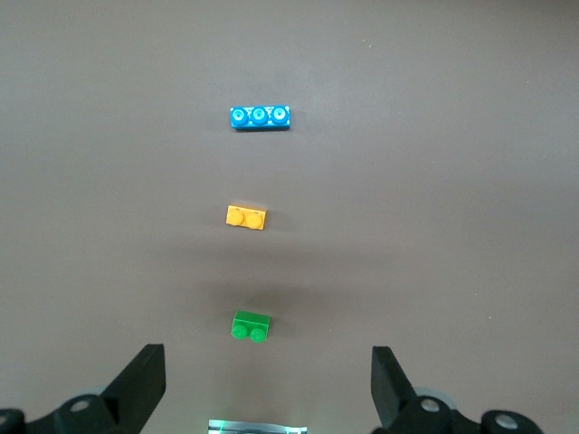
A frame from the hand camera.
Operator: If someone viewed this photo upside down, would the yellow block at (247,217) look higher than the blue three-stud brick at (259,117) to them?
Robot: yes
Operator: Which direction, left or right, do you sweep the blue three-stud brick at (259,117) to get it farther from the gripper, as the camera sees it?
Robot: left
